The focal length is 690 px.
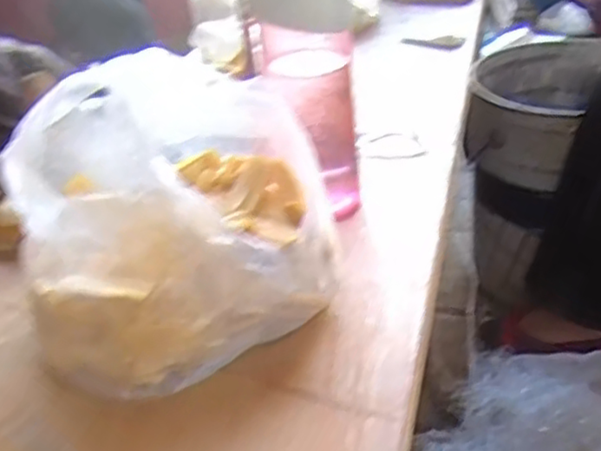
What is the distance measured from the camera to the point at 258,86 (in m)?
0.42

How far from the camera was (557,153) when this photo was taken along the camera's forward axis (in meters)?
0.94

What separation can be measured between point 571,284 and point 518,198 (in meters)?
0.17

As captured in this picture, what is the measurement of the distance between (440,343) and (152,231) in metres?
0.77

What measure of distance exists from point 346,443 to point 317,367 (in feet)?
0.20

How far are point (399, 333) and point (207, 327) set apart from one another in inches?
4.79

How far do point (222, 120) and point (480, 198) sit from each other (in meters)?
0.74

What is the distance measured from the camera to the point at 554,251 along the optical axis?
1050 mm

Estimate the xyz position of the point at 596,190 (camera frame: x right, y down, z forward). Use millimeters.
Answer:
(398, -47, 915)

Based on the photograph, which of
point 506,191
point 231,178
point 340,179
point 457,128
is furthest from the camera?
point 506,191

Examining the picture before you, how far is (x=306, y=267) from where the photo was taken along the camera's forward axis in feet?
1.34

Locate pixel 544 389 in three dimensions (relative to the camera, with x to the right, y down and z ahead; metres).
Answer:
(0.283, 0.191, 0.793)

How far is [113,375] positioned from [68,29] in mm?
1033

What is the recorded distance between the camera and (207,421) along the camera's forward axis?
0.39 m

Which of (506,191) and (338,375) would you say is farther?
(506,191)

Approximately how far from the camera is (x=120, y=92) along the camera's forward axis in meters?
0.41

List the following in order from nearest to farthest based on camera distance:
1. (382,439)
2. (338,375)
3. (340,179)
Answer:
(382,439) → (338,375) → (340,179)

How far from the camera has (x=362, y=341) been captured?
0.43 m

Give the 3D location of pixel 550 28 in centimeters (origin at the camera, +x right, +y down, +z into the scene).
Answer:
(86.3, -68.2, 235.4)

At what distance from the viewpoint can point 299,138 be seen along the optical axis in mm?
431

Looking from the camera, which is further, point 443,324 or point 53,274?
point 443,324

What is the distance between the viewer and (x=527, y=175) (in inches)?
39.30
